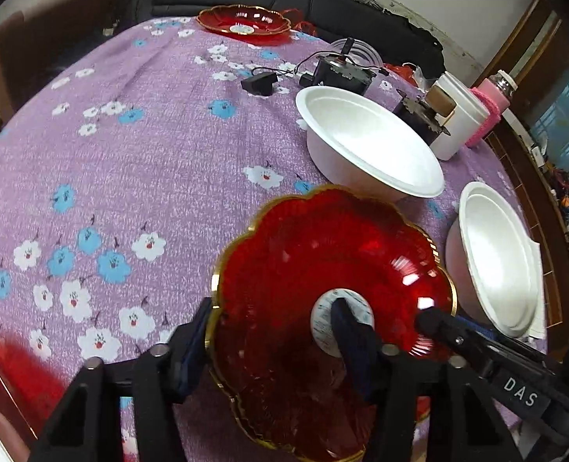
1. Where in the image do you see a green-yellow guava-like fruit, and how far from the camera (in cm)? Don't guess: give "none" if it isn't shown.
none
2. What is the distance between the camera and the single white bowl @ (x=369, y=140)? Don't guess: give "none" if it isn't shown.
20.5 centimeters
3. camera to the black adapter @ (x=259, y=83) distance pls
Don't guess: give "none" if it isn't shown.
21.1 centimeters
